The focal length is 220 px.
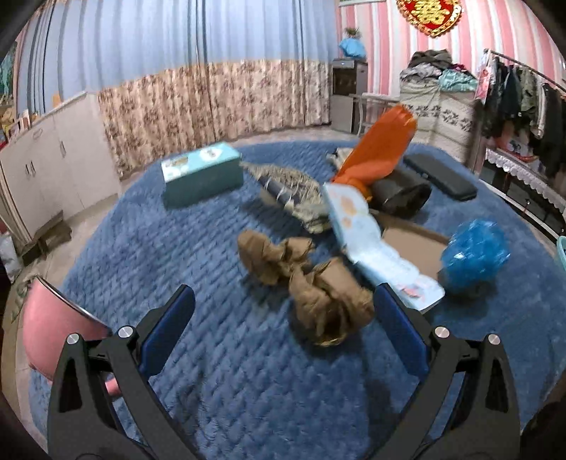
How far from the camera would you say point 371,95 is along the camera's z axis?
6.572 feet

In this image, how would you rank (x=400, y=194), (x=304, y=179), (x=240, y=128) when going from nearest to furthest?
(x=400, y=194) < (x=304, y=179) < (x=240, y=128)

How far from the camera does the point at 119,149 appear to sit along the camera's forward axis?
62.51 inches

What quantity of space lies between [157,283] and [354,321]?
16.5cm

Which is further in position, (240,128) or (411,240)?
(240,128)

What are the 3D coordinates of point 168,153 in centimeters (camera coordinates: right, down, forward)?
(-118.6, -74.7, 196.5)

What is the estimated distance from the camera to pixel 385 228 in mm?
216

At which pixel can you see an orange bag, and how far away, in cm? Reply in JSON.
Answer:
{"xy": [379, 149], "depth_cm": 22.5}

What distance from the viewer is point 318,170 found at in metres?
0.336

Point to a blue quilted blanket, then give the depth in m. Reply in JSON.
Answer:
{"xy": [219, 354], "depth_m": 0.124}

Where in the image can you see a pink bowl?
[53, 329]

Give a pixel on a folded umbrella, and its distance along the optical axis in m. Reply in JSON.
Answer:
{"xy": [286, 191], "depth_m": 0.210}

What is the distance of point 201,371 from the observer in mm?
113

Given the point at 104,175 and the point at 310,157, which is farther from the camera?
the point at 104,175

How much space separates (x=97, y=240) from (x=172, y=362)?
21.1 centimetres

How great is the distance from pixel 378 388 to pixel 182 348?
0.135 meters

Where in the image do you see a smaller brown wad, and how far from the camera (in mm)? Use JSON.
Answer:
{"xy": [269, 254], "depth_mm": 149}

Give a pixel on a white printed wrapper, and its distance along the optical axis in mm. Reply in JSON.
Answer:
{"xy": [368, 240], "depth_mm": 187}

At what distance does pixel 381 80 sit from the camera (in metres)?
2.106

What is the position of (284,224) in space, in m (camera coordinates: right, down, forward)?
(0.002, -0.001, 0.233)

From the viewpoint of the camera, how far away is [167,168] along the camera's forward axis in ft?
0.882

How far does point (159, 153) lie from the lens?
190.7 cm

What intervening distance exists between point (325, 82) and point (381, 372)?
3.163 meters
